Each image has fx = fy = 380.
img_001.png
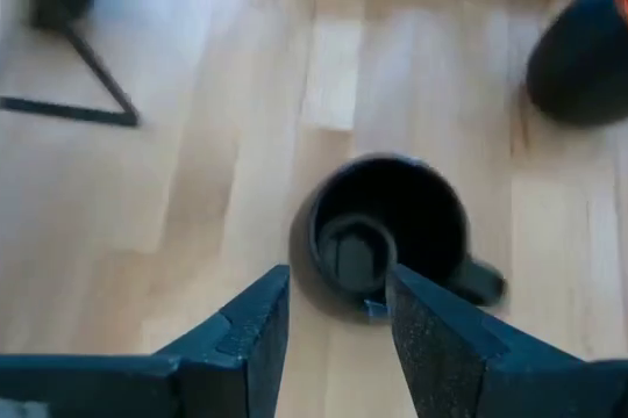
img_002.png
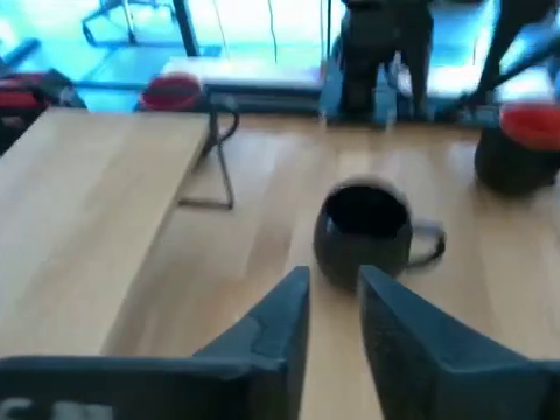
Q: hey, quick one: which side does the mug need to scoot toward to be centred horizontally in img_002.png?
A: left
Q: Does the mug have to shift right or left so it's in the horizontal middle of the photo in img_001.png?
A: left
